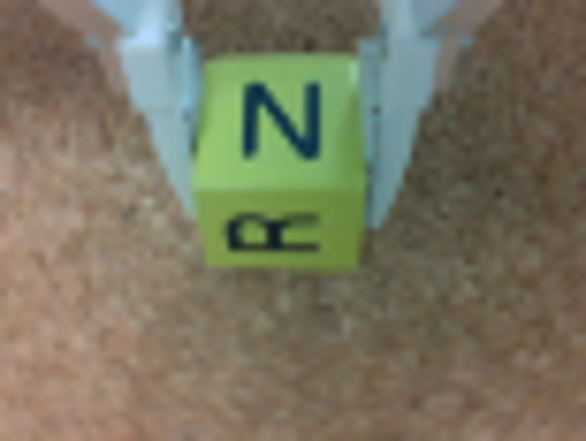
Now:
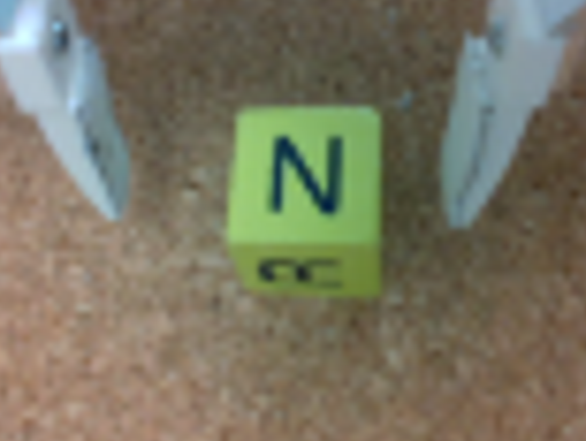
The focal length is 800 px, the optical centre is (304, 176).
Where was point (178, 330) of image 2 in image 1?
[87, 229]
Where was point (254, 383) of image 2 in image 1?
[145, 298]
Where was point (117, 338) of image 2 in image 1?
[26, 223]
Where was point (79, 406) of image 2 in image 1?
out of view
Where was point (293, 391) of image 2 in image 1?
[180, 314]
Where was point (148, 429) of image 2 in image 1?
[29, 315]
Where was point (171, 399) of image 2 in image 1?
[60, 292]
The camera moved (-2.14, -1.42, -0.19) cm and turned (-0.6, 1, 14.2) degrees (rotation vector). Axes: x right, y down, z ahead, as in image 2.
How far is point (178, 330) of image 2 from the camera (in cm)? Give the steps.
In image 1: (87, 229)
Lens distortion: small
Without the rotation = (87, 229) rotated by (0.6, -1, -14.2) degrees = (91, 274)
Disparity in x = 91 − 178 = -87 px
Pixels from centre = 91 − 304 = -213 px
Depth = (focal length × move right − pixels from centre × move ahead) ÷ disparity = (800 × (-2.14) − (-213) × (-0.19)) ÷ (-87) = (-1712 − 40.47) ÷ (-87) = -1752.47 ÷ (-87) = 20.1 cm
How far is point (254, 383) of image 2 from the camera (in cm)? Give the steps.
In image 1: (145, 298)
Lens distortion: small
Without the rotation = (145, 298) rotated by (0.6, -1, -14.2) degrees = (165, 327)
Disparity in x = 165 − 254 = -89 px
Pixels from centre = 165 − 304 = -139 px
Depth = (focal length × move right − pixels from centre × move ahead) ÷ disparity = (800 × (-2.14) − (-139) × (-0.19)) ÷ (-89) = (-1712 − 26.41) ÷ (-89) = -1738.41 ÷ (-89) = 19.5 cm
